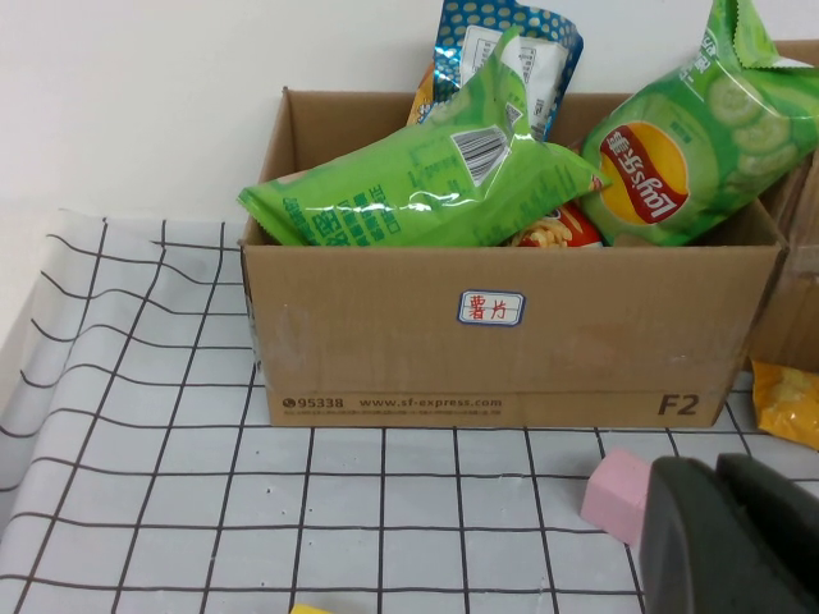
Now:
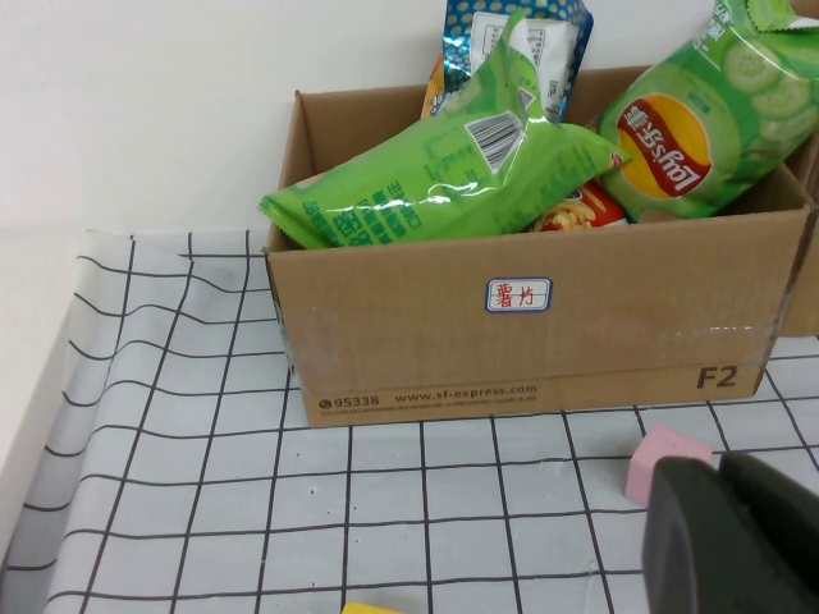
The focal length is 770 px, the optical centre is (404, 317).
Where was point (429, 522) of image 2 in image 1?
[384, 529]
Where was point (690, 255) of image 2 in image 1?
[661, 282]
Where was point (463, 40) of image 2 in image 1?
[455, 52]
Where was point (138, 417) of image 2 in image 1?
[96, 403]
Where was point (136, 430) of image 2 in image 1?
[93, 415]
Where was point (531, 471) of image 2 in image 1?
[490, 485]
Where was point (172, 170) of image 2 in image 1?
[151, 156]
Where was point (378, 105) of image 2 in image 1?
[365, 108]
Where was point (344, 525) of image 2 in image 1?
[299, 526]
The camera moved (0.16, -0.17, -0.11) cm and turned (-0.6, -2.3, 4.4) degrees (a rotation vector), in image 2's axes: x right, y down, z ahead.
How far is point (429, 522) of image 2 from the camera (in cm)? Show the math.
Match in image 1: (384, 529)
Lens distortion: small
Corrected for the turn = (384, 529) rotated by (0.6, 2.3, -4.4) degrees = (431, 520)
Shift in x = 431 - 429 = 2 px, too small to triangulate
Depth: about 47.1 cm
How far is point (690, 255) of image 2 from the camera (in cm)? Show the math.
Match in image 1: (661, 282)
Lens distortion: small
Corrected for the turn = (661, 282) rotated by (0.6, 2.3, -4.4) degrees = (692, 252)
Shift in y = 252 - 255 = -3 px, too small to triangulate
Depth: about 43.9 cm
